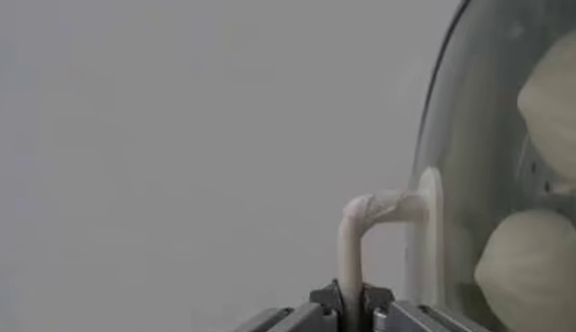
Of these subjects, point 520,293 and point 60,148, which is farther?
point 60,148

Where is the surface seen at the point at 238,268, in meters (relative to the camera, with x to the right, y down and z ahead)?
(-0.055, 0.116, 0.508)

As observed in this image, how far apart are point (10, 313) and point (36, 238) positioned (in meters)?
0.083

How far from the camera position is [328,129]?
0.534 metres

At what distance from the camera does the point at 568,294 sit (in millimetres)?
222

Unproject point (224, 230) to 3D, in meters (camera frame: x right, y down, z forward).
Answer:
(-0.071, 0.073, 0.515)

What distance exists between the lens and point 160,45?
21.67 inches

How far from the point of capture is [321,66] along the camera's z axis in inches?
21.57

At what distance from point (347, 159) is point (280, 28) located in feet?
0.591

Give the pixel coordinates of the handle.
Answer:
[378,215]

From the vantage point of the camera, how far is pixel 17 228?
0.508 metres

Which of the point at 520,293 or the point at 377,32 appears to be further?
the point at 377,32

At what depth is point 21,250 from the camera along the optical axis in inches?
19.87

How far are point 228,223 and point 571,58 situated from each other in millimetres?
394

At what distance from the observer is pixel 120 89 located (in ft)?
1.770

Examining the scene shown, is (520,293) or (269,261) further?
(269,261)

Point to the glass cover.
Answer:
(539, 17)

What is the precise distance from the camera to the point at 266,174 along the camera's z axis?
526mm
